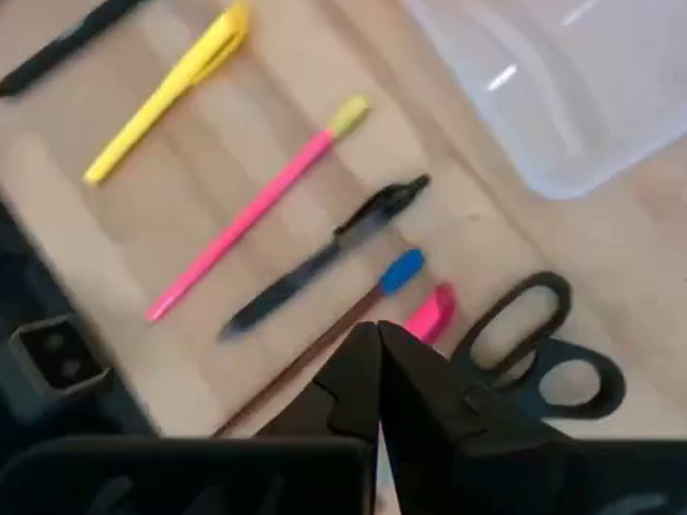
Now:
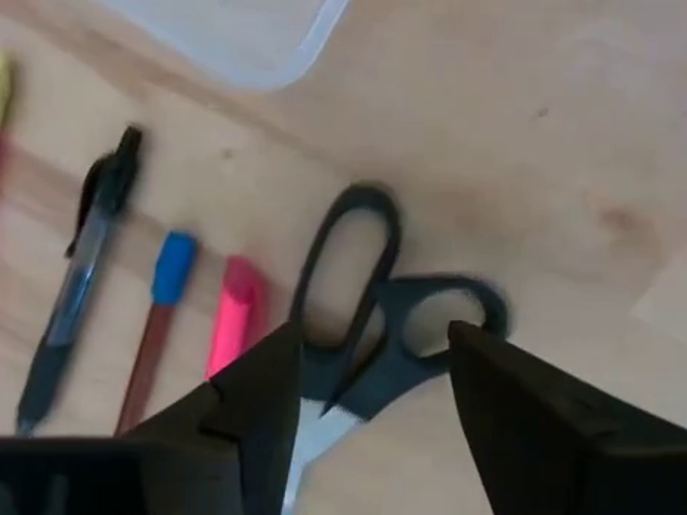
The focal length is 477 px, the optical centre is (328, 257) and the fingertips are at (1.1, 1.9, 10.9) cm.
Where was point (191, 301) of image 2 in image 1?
[396, 297]
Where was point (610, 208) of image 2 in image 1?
out of view
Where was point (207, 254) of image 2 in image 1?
[425, 273]
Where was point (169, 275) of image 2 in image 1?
[397, 275]
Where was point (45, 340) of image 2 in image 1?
[285, 277]
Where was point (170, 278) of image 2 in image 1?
[397, 277]
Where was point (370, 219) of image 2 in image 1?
[548, 297]
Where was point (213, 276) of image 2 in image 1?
[421, 288]
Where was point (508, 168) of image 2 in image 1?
[654, 306]
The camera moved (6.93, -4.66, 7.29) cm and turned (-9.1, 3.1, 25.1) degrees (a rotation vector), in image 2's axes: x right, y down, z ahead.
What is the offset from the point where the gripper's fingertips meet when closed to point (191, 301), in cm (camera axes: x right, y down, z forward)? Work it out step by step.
Same point in image 1: (396, 297)
Lens distortion: small
With the camera's turn undone = (396, 297) rotated by (9.1, -3.1, -25.1) degrees = (365, 196)
Parallax in x = 365 - 191 = 174 px
Pixels from centre = 365 - 328 = 37 px
Depth = (focal length × move right - pixels from centre × move ahead) / parallax = (477 × 6.93 - 37 × 7.29) / 174 = (3305.61 - 269.73) / 174 = 3035.88 / 174 = 17.4 cm
Right of the camera = (x - centre x) × depth / focal length = (191 - 328) × 17.4 / 477 = -5.0 cm
Down from the camera = (y - centre y) × depth / focal length = (301 - 257) × 17.4 / 477 = 1.6 cm
Offset = (right, down, depth) - fingertips = (-5.0, 1.6, 17.4) - (1.1, 1.9, 10.9) = (-6.1, -0.3, 6.5) cm
Between the fingers? no
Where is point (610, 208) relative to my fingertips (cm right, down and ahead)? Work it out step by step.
Same point in image 1: out of view, so can't triangulate
Estimated depth ≈ 14.5 cm
Right of the camera = (x - centre x) × depth / focal length = (610 - 328) × 14.5 / 477 = 8.6 cm
Down from the camera = (y - centre y) × depth / focal length = (208 - 257) × 14.5 / 477 = -1.5 cm
Offset = (right, down, depth) - fingertips = (8.6, -1.5, 14.5) - (1.1, 1.9, 10.9) = (7.5, -3.4, 3.6) cm
Between the fingers? no
